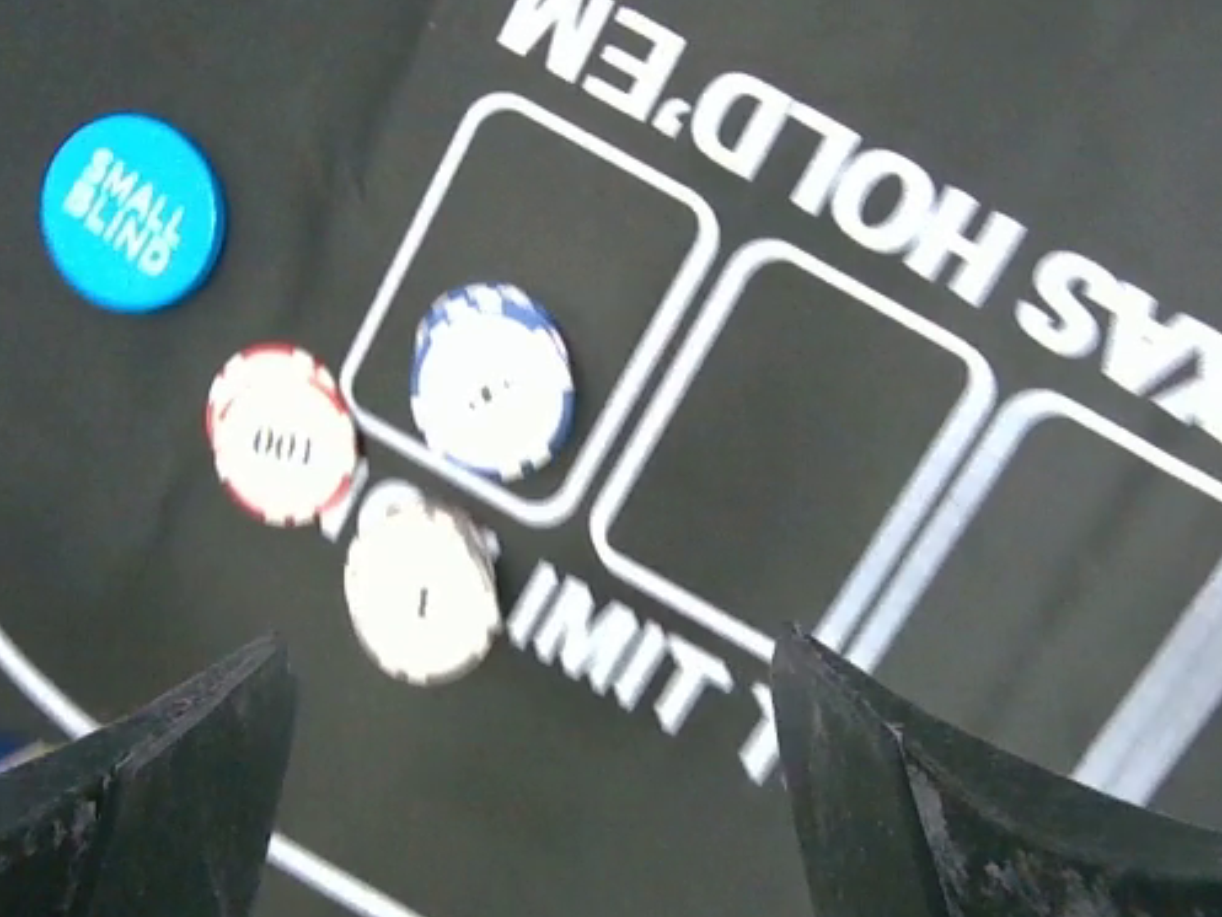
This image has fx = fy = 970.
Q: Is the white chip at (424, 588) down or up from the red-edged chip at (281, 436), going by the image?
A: down
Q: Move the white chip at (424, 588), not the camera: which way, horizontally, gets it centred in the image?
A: right
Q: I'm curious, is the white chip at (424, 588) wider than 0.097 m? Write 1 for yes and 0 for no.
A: 0
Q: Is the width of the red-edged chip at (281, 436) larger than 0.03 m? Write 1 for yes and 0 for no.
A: 1
